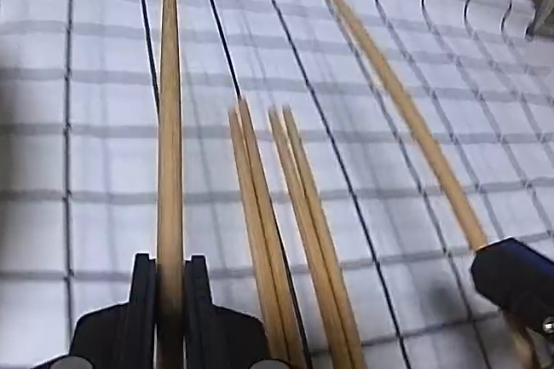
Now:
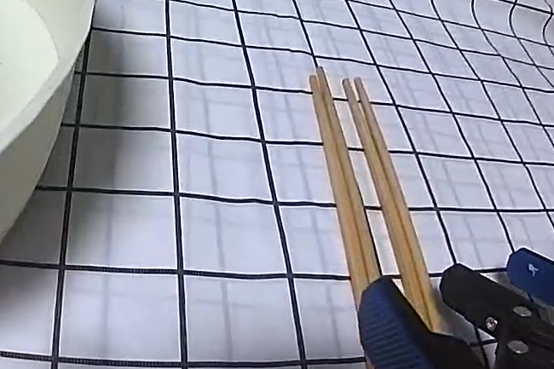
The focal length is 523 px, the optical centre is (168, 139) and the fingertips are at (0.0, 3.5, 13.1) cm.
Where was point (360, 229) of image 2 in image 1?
[282, 300]
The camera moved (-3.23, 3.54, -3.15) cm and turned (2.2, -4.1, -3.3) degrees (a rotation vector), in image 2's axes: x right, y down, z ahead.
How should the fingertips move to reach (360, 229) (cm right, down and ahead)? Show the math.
Same point in image 1: (282, 300)
Lens distortion: large, but it has little effect on this depth
Without the rotation = (282, 300) rotated by (-2.2, 4.1, 3.3) degrees = (313, 333)
Parallax in y = 333 - 229 = 104 px
Pixels from centre = 333 - 139 = 194 px
Depth = (focal length * move down - pixels from centre * move ahead) / parallax = (523 * 3.54 - 194 * (-3.15)) / 104 = (1851.42 - (-611.1)) / 104 = 2462.52 / 104 = 23.7 cm
Right of the camera ~ 9.2 cm
Down from the camera ~ 4.3 cm
Offset = (right, down, depth) - fingertips = (9.2, 4.3, 23.7) - (0.0, 3.5, 13.1) = (9.2, 0.8, 10.6) cm
Between the fingers? no
